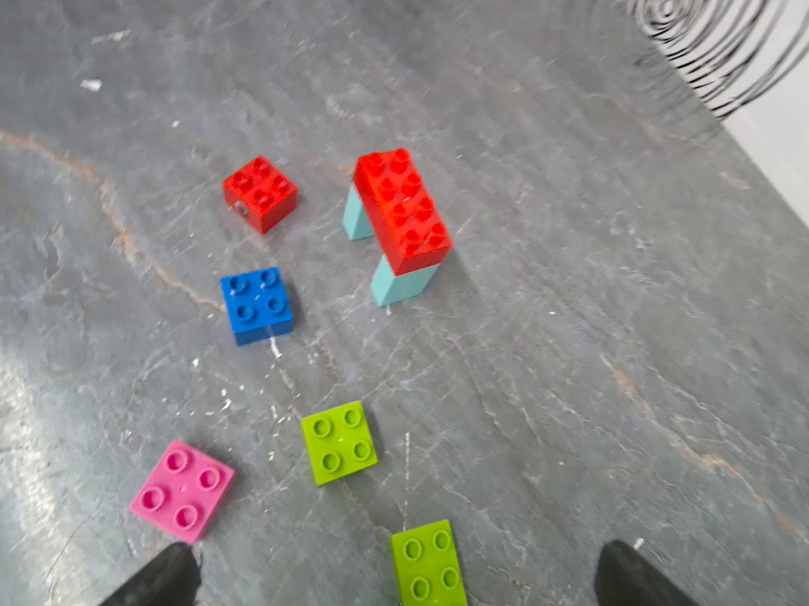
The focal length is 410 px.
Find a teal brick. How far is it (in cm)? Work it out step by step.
Position in the image: (393, 288)
Endpoints: (373, 279), (425, 288)
Apparent span = √((425 - 373)² + (288 - 279)²) = 53 px
Real span ≈ 3.4 cm
Depth = focal length · real span / apparent span = 410 · 3.4 / 53 = 26.3 cm
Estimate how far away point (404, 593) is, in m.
0.200
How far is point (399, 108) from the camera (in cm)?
33.5
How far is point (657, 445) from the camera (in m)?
0.279
